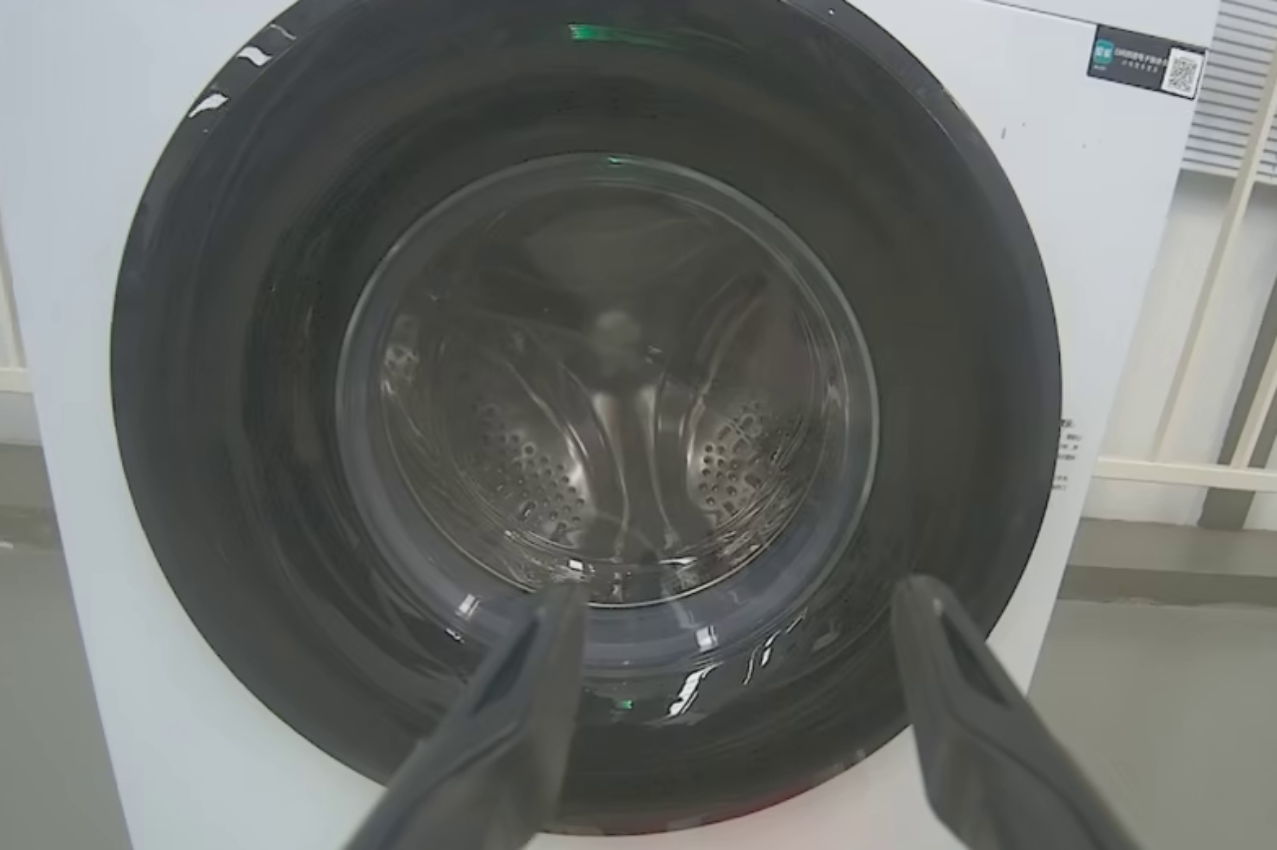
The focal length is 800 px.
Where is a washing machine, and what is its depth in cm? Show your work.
Position in the image: (580, 241)
Endpoints: (46, 451), (1097, 451)
Span in pixels = 1097 - 46 = 1051 px
True span ≈ 58.5 cm
Distance from the camera = focal length * true span / span in pixels = 800 * 58.5 / 1051 = 44.5 cm
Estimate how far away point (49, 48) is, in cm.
34.2
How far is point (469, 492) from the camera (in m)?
0.481
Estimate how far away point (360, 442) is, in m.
0.443
